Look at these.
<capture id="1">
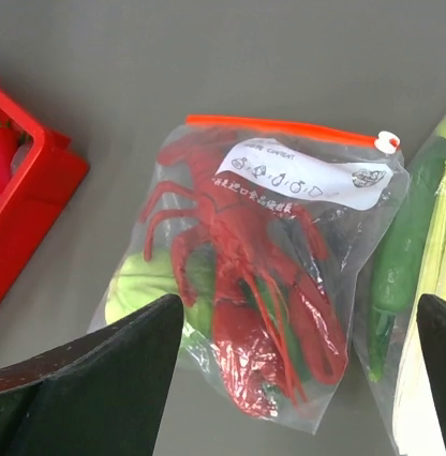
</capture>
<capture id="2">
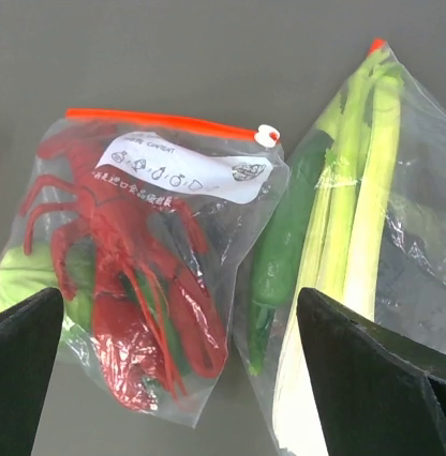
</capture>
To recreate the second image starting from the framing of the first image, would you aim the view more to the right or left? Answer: right
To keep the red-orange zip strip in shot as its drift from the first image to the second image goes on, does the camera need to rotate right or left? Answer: left
